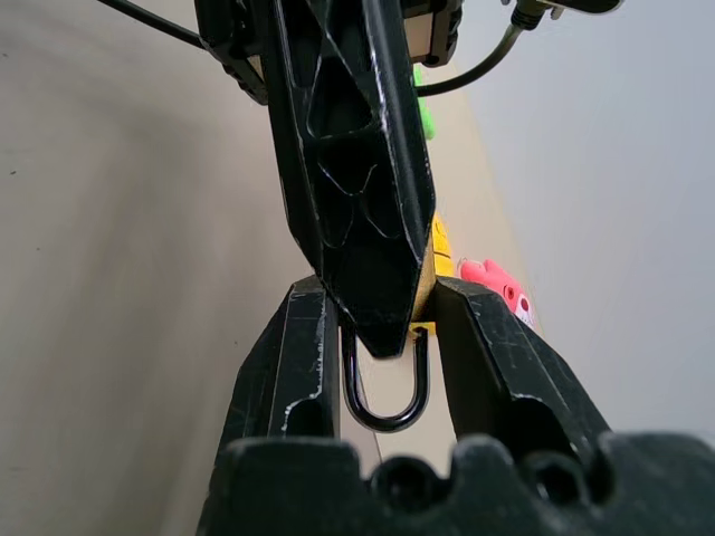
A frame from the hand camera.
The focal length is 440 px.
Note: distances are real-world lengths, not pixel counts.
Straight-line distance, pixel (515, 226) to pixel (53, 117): 510 mm.
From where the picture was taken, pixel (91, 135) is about 186 mm away.
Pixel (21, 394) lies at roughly 140 mm from the camera.
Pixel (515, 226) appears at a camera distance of 566 mm.
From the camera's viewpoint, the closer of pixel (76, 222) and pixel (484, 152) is pixel (76, 222).
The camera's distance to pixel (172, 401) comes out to 174 mm.
